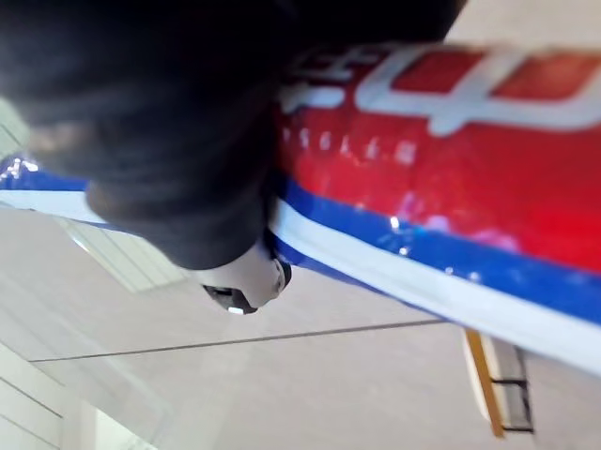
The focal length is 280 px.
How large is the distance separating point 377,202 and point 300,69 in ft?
0.119

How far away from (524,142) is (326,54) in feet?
0.147

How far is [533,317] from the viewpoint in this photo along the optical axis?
4.9 centimetres

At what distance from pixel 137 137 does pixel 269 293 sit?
6.4 cm

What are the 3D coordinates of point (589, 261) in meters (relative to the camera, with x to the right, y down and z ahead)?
(0.045, 0.004, 0.042)

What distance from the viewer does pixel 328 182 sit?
0.210ft

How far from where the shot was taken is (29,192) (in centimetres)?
12.6

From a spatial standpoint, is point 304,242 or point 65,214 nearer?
point 304,242

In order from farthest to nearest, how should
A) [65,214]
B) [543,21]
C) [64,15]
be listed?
[543,21], [65,214], [64,15]

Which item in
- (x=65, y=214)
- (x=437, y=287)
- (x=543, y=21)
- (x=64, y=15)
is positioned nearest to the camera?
(x=64, y=15)

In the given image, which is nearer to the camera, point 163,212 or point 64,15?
point 64,15

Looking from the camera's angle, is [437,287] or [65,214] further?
[65,214]

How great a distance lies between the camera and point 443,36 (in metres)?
0.071

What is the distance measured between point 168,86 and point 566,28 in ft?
1.148

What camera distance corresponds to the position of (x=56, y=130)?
50 millimetres

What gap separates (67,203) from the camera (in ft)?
0.352

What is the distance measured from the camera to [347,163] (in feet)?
0.198

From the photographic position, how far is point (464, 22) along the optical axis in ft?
0.828

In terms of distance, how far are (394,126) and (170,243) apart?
0.188 feet

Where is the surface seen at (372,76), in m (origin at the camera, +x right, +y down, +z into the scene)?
(0.017, -0.034, 0.060)

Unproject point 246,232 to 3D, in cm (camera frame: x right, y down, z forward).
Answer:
(-1.2, -0.1, 7.4)

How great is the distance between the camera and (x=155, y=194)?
0.198ft

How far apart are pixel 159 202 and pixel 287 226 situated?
0.031 m
